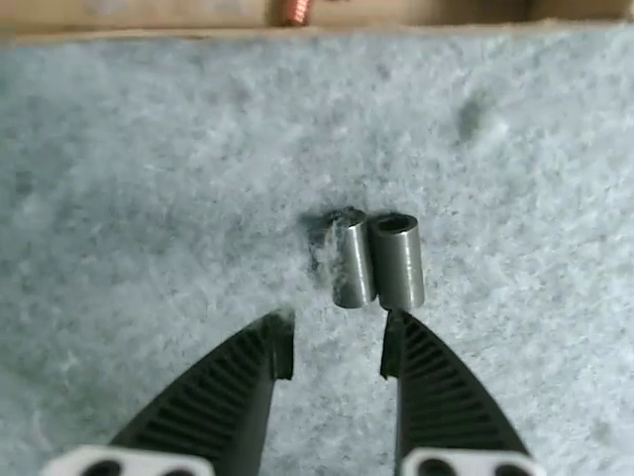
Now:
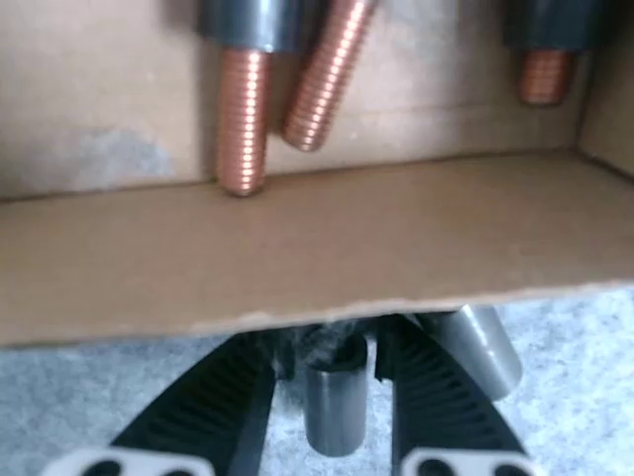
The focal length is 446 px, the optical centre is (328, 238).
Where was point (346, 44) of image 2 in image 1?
out of view
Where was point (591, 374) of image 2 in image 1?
[542, 231]
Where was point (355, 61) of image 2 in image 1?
out of view
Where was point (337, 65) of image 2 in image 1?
out of view
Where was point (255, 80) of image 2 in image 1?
out of view
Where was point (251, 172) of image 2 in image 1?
[304, 7]
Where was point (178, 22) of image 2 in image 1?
out of view
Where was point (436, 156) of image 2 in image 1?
[433, 15]
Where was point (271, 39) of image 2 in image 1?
out of view
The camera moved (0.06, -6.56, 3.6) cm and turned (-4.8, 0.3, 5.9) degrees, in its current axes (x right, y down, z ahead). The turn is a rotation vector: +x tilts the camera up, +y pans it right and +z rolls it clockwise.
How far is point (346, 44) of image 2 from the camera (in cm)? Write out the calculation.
In image 1: out of view, so can't triangulate
Estimated depth ≈ 7.9 cm
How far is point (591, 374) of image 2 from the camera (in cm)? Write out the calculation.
In image 1: (542, 231)
Lens distortion: small
With the camera's turn undone = (542, 231) rotated by (4.8, -0.3, -5.9) degrees = (537, 172)
Parallax in y = 172 - 374 = -202 px
Pixels from centre = 172 - 238 = -66 px
Depth = (focal length · move down - pixels from centre · move ahead) / parallax = (446 · (-6.56) - (-66) · 3.6) / (-202) = (-2925.76 - (-237.6)) / (-202) = -2688.16 / (-202) = 13.3 cm
